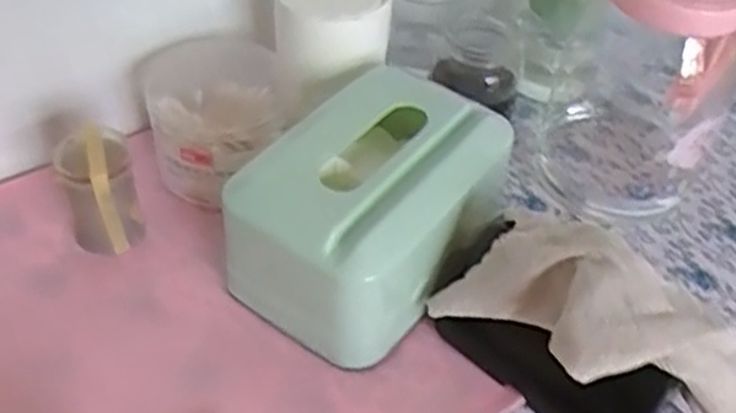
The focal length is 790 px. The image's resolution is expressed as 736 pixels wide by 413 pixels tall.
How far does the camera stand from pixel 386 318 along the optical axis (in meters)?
0.47

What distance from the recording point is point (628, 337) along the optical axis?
0.40 m

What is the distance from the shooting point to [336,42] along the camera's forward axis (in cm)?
54.6

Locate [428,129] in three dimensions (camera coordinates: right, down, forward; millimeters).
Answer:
(38, -49, 503)

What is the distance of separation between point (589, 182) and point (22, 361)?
16.38 inches

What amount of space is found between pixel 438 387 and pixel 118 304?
0.21 m

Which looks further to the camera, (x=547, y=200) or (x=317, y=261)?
(x=547, y=200)

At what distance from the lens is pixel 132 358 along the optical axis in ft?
1.54

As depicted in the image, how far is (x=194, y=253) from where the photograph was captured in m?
0.55

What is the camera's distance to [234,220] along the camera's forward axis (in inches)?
18.18

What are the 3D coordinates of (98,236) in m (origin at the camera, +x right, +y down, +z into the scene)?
(-0.179, 0.020, 0.527)

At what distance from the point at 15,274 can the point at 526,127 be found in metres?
0.41

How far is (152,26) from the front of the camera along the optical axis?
52.7cm

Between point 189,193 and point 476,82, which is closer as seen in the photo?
point 189,193

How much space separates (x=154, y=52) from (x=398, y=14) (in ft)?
0.75

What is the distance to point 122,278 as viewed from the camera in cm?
52.5

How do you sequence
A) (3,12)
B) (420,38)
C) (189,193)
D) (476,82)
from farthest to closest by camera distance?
(420,38) → (476,82) → (189,193) → (3,12)

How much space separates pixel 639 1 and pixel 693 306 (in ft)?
0.67

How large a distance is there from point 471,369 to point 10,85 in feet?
1.10

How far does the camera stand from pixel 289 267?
1.461ft

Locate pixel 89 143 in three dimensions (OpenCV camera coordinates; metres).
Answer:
(-0.170, -0.039, 0.483)

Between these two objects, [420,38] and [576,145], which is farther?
[420,38]

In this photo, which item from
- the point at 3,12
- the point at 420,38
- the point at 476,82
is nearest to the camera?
the point at 3,12
